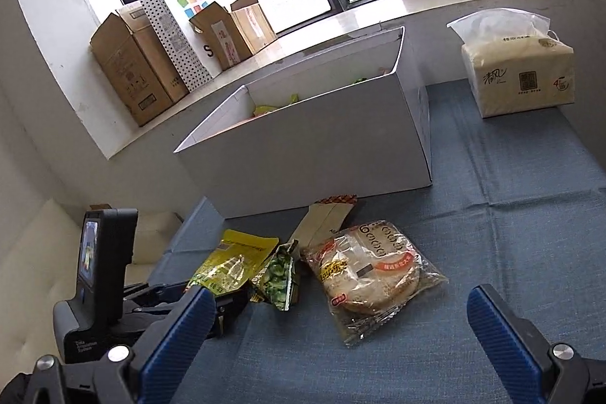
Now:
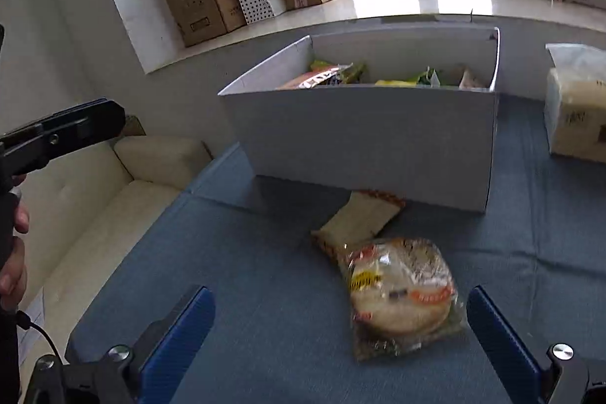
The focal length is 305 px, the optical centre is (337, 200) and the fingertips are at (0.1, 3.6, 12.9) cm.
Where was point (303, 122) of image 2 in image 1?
[250, 154]
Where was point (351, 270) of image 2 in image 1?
[320, 265]
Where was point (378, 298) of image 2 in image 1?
[347, 280]
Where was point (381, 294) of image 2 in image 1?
[349, 276]
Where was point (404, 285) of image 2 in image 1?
[368, 262]
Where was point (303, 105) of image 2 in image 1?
[250, 138]
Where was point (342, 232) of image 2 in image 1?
[306, 238]
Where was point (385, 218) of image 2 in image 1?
[341, 216]
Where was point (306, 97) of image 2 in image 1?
[250, 129]
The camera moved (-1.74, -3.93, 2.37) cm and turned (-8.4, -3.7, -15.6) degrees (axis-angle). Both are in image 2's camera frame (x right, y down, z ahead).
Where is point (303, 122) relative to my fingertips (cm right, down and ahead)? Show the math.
Match in image 1: (250, 154)
Lens distortion: small
Corrected for the turn = (250, 154) rotated by (8.4, 3.7, 15.6) degrees = (290, 89)
Shift in y = 89 − 122 = -33 px
Pixels from centre = 89 − 200 = -111 px
Depth = (focal length × move down − pixels from centre × move ahead) ÷ shift = (305 × (-3.93) − (-111) × 2.37) ÷ (-33) = (-1198.65 − (-263.07)) ÷ (-33) = -935.58 ÷ (-33) = 28.4 cm
Right of the camera ≈ -3.2 cm
Down from the camera ≈ -7.6 cm
Offset = (right, down, depth) − fingertips = (-3.2, -7.6, 28.4) − (0.1, 3.6, 12.9) = (-3.3, -11.2, 15.5) cm
Between the fingers? no
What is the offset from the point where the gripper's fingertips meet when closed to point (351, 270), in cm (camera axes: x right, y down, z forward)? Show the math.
Match in image 1: (320, 265)
Lens distortion: small
Corrected for the turn = (320, 265) rotated by (8.4, 3.7, 15.6) degrees = (329, 216)
Shift in y = 216 − 270 = -54 px
Pixels from centre = 216 − 200 = 16 px
Depth = (focal length × move down − pixels from centre × move ahead) ÷ shift = (305 × (-3.93) − 16 × 2.37) ÷ (-54) = (-1198.65 − 37.92) ÷ (-54) = -1236.57 ÷ (-54) = 22.9 cm
Right of the camera = (x − centre x) × depth ÷ focal length = (351 − 337) × 22.9 ÷ 305 = 1.1 cm
Down from the camera = (y − centre y) × depth ÷ focal length = (270 − 200) × 22.9 ÷ 305 = 5.3 cm
Offset = (right, down, depth) − fingertips = (1.1, 5.3, 22.9) − (0.1, 3.6, 12.9) = (1.0, 1.7, 10.0) cm
Between the fingers? no
